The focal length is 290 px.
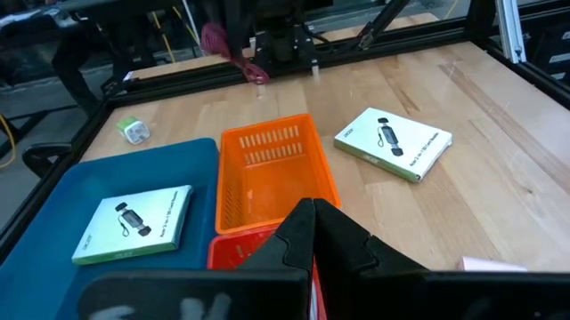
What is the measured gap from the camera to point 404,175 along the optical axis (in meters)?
0.323

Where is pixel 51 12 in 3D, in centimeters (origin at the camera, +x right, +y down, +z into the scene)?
(-120.3, -76.6, 145.4)

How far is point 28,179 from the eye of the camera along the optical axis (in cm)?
183.3

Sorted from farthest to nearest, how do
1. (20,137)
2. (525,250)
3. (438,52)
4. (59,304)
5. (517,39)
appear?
(20,137) > (438,52) > (517,39) > (59,304) > (525,250)

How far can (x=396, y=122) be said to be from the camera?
1.235ft

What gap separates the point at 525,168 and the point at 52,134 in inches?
111.50

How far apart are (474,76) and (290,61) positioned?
0.308 m

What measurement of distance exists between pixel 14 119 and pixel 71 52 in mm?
1125

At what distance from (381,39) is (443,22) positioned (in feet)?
0.417

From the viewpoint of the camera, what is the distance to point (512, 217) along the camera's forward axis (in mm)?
271

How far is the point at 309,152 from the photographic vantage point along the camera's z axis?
37.5cm

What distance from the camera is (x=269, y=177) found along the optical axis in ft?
1.198

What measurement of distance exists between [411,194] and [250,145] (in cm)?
19.8

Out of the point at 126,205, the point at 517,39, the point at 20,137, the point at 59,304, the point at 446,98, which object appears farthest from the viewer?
the point at 20,137

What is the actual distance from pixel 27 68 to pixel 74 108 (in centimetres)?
107.9

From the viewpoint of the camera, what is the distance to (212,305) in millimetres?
36

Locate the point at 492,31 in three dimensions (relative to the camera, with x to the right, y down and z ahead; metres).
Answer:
(0.372, -0.239, 0.517)

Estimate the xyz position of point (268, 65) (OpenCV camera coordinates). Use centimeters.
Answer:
(-3.6, -18.6, 54.8)

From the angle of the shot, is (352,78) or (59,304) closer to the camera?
(59,304)

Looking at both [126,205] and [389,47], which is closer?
[126,205]

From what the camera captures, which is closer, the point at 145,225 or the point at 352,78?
the point at 145,225

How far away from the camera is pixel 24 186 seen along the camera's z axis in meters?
1.782

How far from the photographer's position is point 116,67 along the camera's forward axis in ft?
7.063
